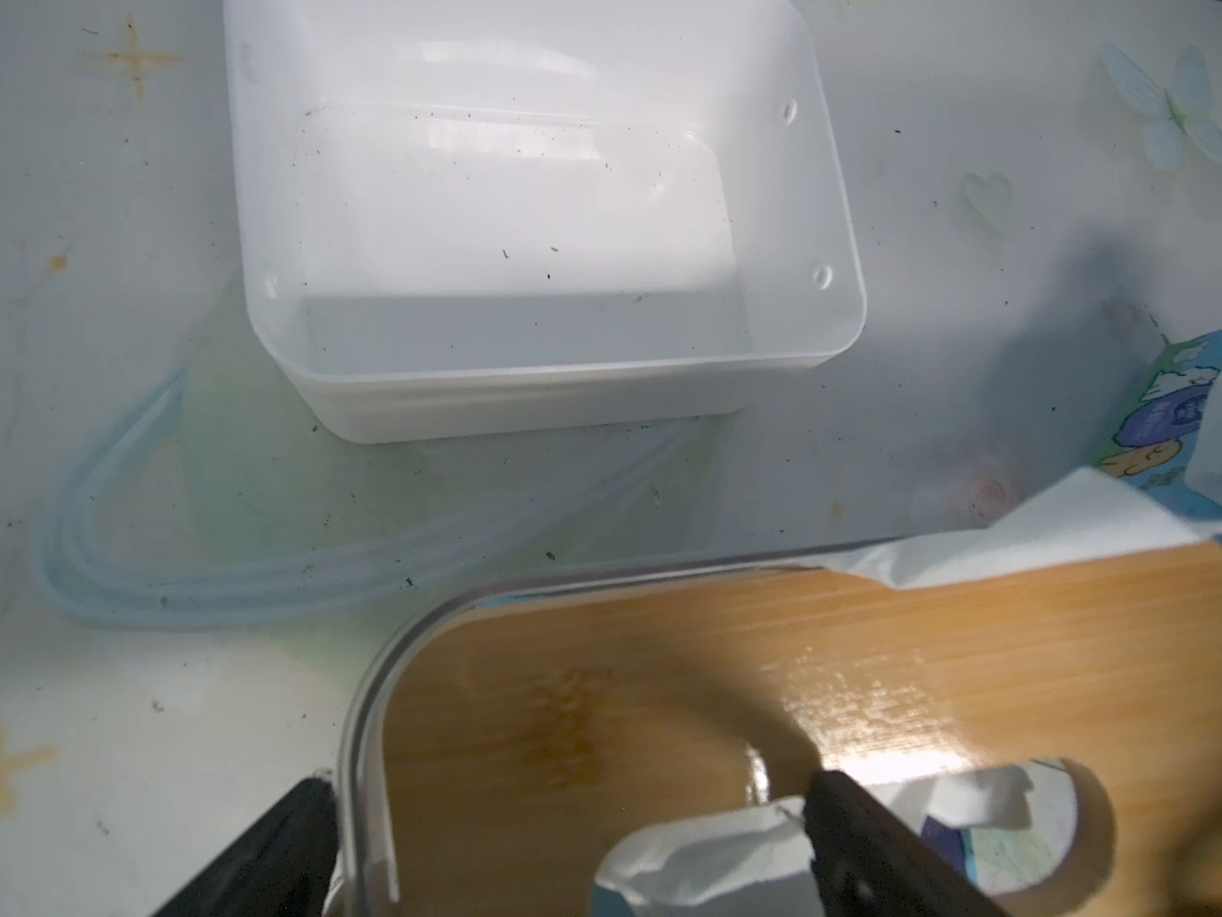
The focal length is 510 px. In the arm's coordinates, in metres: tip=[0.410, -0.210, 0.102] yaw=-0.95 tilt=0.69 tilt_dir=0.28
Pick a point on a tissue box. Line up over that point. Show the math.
Tissue box: pixel (1146, 453)
Spot straight below the gripper: (572, 782)
Offset right in the picture ≈ 0.295 m
Offset up in the picture ≈ 0.093 m
Picture right, in the arm's axes = (cos(yaw), sin(yaw)) = (cos(-0.95), sin(-0.95)) = (0.582, -0.813)
Picture up, in the arm's axes = (-sin(yaw), cos(yaw)) = (0.813, 0.582)
Move = offset right × picture right + offset up × picture up = 0.295 × (0.582, -0.813) + 0.093 × (0.813, 0.582) = (0.247, -0.186) m
New position = tip + move = (0.410, -0.210) + (0.247, -0.186) = (0.657, -0.396) m
Length of the move = √(0.247² + (-0.186)²) = 0.309 m
Lined up to begin with (within 0.02 m)? 0.309 ≥ 0.02, so no
